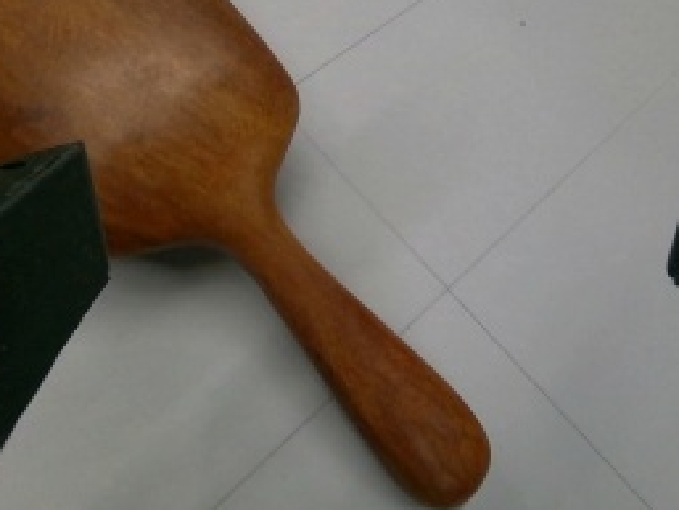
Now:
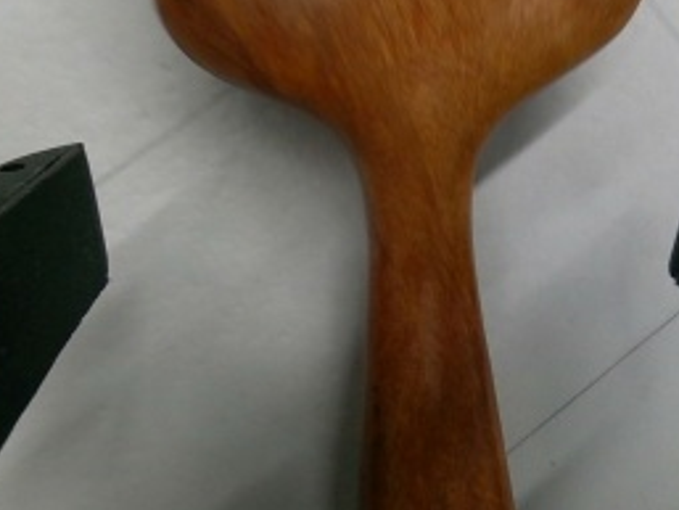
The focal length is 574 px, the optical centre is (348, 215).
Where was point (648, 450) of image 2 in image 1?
[352, 463]
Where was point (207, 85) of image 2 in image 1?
hidden
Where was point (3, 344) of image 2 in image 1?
on the gripper
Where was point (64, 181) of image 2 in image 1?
on the gripper
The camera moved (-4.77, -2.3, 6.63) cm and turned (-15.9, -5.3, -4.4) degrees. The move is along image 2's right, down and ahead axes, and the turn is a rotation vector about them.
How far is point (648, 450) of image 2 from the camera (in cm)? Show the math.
In image 1: (352, 463)
Lens distortion: small
Corrected for the turn = (352, 463) rotated by (15.9, 5.3, 4.4) degrees = (391, 292)
Parallax in x = 391 - 648 = -257 px
Pixels from centre = 391 - 348 = 43 px
Depth = (focal length × move right - pixels from centre × move ahead) / parallax = (574 × (-4.77) - 43 × 6.63) / (-257) = (-2737.98 - 285.09) / (-257) = -3023.07 / (-257) = 11.8 cm
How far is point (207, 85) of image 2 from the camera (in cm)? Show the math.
In image 1: hidden, so can't triangulate
Estimated depth ≈ 11.7 cm
